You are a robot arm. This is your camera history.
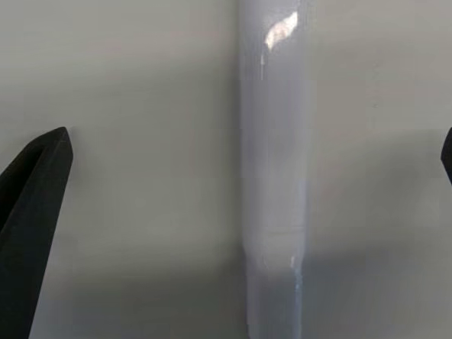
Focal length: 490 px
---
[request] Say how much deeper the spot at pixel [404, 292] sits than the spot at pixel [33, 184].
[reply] About 4.9 cm.
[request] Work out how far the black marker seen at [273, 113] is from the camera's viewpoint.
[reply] About 13.0 cm.
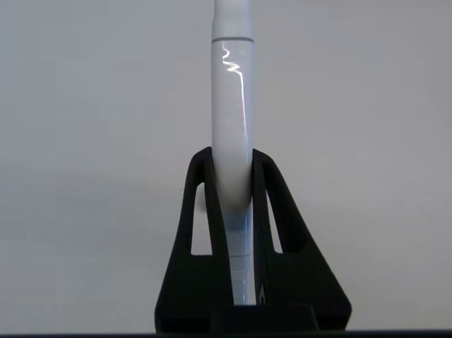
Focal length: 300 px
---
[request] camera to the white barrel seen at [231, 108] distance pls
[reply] About 10.4 cm.
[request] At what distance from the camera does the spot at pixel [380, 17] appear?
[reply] About 33.7 cm.
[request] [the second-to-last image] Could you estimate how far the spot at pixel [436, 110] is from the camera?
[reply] About 14.1 cm.
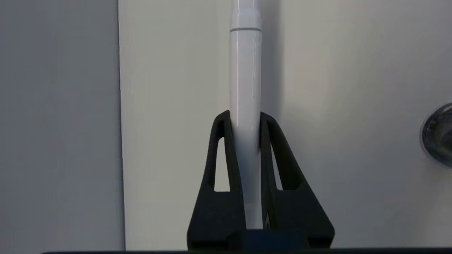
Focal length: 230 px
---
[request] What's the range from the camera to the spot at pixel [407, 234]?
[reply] About 13.4 cm.
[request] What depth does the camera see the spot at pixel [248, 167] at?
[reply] About 12.5 cm.
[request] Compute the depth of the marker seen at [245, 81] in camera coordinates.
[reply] About 12.0 cm.
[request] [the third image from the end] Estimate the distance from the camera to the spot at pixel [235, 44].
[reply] About 13.4 cm.
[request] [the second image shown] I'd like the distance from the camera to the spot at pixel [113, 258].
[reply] About 33.3 cm.
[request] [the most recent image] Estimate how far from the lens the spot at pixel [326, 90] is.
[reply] About 14.1 cm.
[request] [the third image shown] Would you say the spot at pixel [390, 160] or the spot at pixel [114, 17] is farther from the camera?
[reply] The spot at pixel [114, 17].
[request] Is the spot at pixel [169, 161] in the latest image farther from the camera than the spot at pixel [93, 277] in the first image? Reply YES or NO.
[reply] YES.
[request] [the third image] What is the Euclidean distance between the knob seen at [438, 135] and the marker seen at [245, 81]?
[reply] About 10.3 cm.
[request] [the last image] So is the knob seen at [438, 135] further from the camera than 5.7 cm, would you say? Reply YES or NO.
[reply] YES.
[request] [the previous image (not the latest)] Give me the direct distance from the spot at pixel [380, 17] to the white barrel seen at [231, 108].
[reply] About 32.0 cm.
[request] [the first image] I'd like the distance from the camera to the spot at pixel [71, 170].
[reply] About 13.4 cm.
